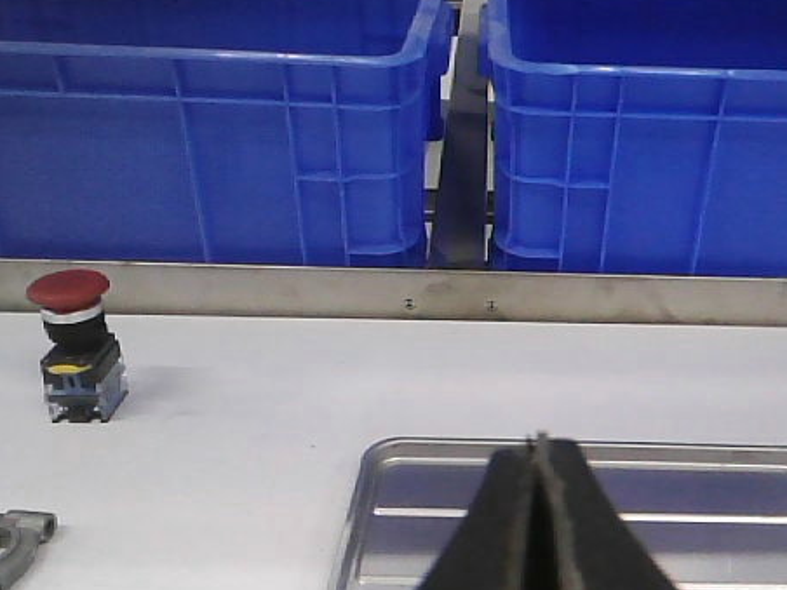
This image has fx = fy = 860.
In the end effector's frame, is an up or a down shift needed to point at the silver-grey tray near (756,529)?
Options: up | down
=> down
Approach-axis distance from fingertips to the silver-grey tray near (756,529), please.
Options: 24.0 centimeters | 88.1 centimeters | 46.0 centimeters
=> 24.0 centimeters
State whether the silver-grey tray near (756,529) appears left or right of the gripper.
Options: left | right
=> right
